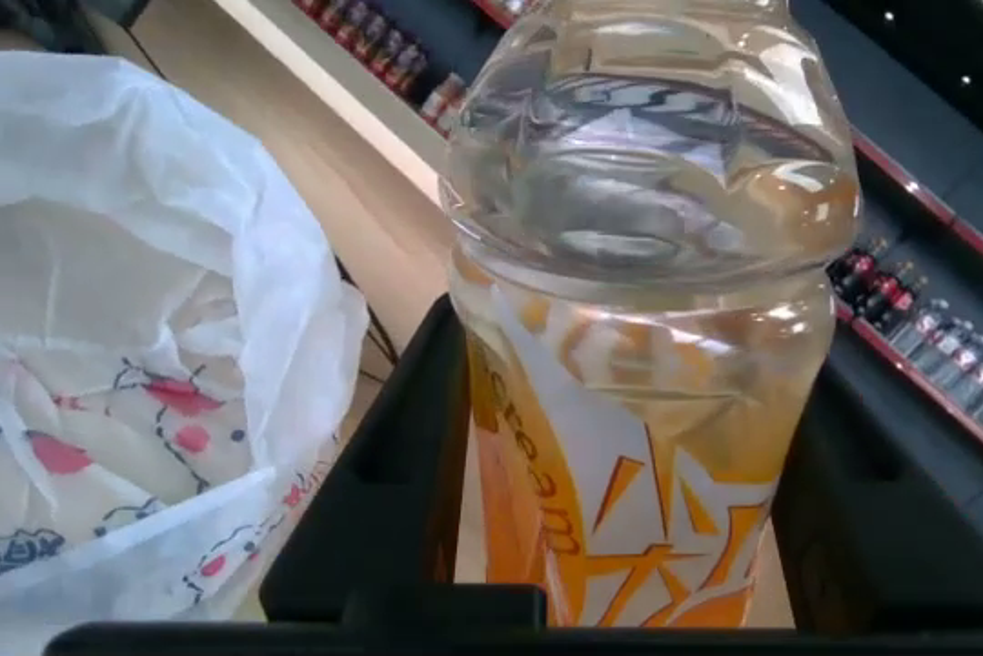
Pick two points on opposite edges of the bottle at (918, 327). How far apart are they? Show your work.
Real span ≈ 18.0 cm
Edges: (894, 347), (947, 305)
Span in pixels = sqrt((947 - 894)^2 + (347 - 305)^2) = 68 px
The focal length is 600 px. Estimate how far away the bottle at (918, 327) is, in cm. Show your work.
Distance from the camera = focal length * real span / span in pixels = 600 * 18.0 / 68 = 158.8 cm
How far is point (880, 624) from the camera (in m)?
0.066
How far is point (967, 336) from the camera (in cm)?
164.7
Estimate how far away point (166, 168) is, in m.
0.358
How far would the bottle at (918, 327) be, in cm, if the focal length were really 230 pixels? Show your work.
Distance from the camera = focal length * real span / span in pixels = 230 * 18.0 / 68 = 60.9 cm
